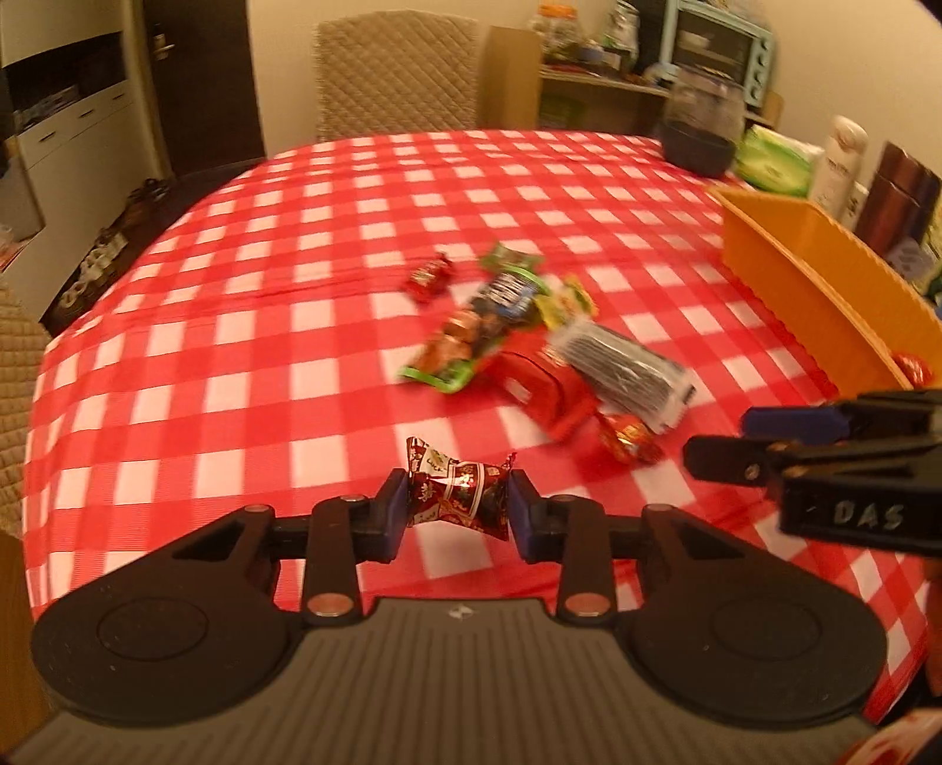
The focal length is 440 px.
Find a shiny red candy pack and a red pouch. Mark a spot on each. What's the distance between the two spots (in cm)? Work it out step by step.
Shiny red candy pack: at (449, 489), depth ≈ 14.2 cm
Red pouch: at (547, 389), depth ≈ 21.6 cm
Offset across the image ≈ 5.6 cm
Depth offset = 21.6 - 14.2 = 7.4 cm
Distance = √(offset across the image² + depth offset²) = √(5.6² + 7.4²) = 9.3 cm
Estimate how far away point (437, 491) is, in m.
0.142
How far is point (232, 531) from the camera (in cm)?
8.3
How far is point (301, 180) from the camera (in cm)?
43.4
